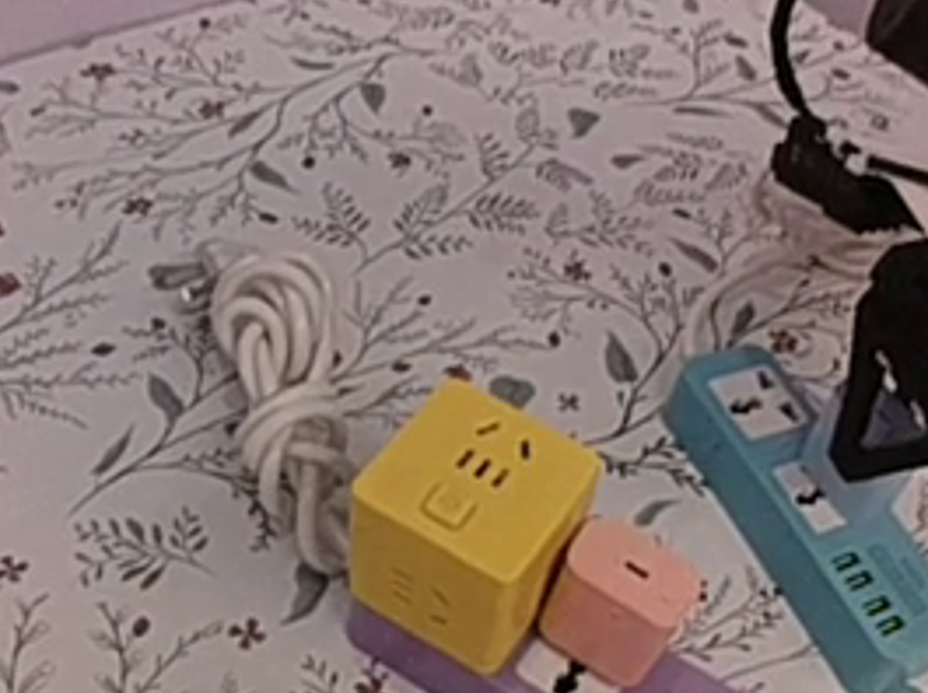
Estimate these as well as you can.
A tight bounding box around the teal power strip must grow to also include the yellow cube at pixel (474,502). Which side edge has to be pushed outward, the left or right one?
Left

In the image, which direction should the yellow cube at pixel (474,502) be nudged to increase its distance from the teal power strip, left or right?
Left

